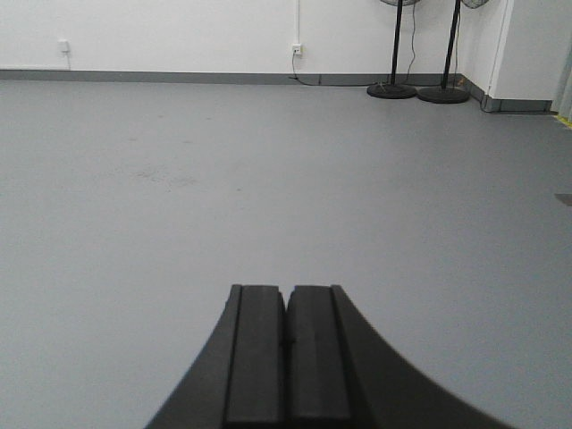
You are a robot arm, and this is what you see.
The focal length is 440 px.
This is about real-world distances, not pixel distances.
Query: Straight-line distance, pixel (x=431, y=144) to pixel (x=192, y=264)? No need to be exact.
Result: around 1.7 metres
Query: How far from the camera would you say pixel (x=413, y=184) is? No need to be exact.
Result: around 2.1 metres
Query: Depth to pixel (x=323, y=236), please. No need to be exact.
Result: around 1.8 metres
